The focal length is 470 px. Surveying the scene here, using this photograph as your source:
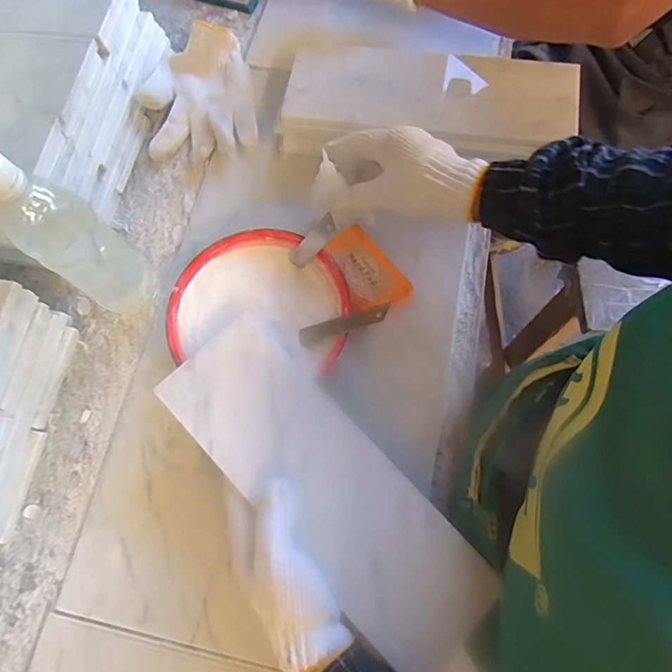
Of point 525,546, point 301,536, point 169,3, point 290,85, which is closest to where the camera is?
point 525,546

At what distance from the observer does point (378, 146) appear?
1.375 feet

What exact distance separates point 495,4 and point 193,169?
362mm

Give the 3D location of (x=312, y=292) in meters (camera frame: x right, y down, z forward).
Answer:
(-0.022, -0.041, 0.450)

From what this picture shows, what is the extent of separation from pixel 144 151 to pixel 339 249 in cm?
29.0

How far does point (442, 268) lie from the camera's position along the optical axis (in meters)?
0.48

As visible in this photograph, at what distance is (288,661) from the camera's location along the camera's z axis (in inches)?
12.79

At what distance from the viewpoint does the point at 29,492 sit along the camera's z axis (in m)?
0.46

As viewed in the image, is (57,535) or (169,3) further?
(169,3)

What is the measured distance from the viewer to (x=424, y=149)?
39.7 cm

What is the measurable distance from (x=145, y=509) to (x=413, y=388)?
0.891ft

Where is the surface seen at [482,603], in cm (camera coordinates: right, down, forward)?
(11.3, 20.6, 35.6)

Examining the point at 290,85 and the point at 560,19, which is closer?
the point at 560,19

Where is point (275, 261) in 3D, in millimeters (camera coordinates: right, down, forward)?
(-58, -71, 454)

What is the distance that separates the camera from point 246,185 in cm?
52.6

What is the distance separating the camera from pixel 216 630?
1.327ft

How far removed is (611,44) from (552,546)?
0.46m

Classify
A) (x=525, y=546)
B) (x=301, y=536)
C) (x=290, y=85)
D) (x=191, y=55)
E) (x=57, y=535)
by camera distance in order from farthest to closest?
(x=191, y=55) → (x=290, y=85) → (x=57, y=535) → (x=301, y=536) → (x=525, y=546)

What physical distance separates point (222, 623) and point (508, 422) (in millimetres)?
296

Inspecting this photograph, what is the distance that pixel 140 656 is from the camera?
398 millimetres

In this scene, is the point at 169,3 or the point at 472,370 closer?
the point at 472,370

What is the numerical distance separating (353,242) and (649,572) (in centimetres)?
35.1

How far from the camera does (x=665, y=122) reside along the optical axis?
589 mm
